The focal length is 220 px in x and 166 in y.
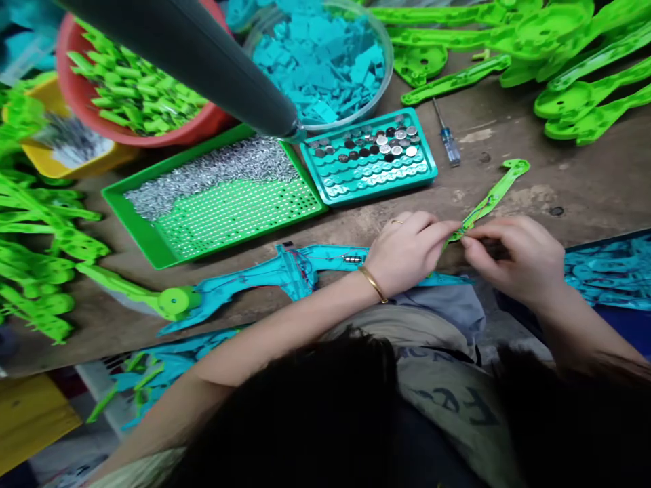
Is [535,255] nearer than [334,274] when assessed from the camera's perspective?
Yes

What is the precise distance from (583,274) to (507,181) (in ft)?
1.902

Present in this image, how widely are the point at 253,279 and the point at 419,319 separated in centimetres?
25.7

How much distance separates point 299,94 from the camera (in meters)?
0.227

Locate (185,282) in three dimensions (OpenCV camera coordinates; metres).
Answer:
(-0.201, 0.077, 0.389)

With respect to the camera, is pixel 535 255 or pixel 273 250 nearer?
pixel 535 255

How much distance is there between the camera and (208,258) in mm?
364

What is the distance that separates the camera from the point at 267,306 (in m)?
0.346

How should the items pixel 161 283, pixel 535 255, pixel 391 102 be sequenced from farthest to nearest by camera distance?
pixel 161 283
pixel 391 102
pixel 535 255

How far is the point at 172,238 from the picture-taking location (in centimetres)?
36.5

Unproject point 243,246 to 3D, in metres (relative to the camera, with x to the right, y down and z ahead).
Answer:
(-0.107, 0.005, 0.338)

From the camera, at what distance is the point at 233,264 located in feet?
1.154

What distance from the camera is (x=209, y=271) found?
37.0 centimetres

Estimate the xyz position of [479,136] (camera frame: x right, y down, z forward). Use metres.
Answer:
(0.173, -0.163, 0.209)

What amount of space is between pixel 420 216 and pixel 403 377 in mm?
205

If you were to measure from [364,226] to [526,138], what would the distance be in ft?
0.739

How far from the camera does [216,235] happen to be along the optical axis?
1.112 feet

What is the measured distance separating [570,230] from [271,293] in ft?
1.308

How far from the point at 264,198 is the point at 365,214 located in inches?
5.16

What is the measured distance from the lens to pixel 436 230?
0.594ft

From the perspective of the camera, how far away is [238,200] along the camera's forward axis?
31.6 cm

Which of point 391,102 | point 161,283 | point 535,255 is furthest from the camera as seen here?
point 161,283

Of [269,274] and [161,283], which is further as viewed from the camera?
[161,283]
